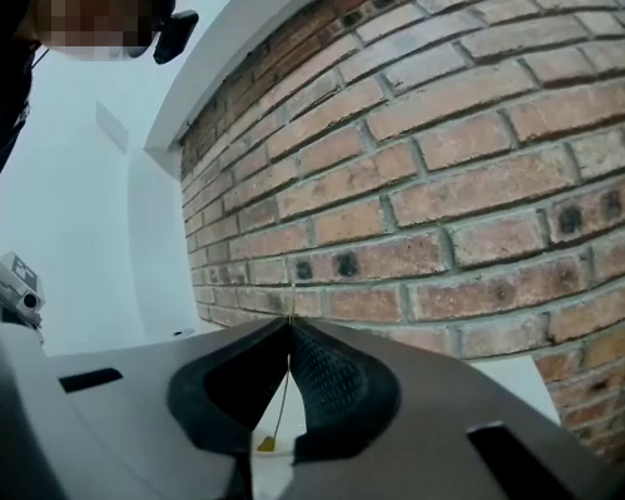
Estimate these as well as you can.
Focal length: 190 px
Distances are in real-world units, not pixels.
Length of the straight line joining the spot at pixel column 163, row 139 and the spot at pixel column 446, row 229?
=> Looks like 84.9 centimeters.
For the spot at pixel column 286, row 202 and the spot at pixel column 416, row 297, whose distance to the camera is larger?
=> That's the spot at pixel column 286, row 202.
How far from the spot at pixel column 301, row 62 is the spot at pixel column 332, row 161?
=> They're about 23.5 centimeters apart.
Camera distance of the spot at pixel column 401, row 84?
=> Roughly 19.3 centimeters.
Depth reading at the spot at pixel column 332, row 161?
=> Approximately 26.8 centimeters.
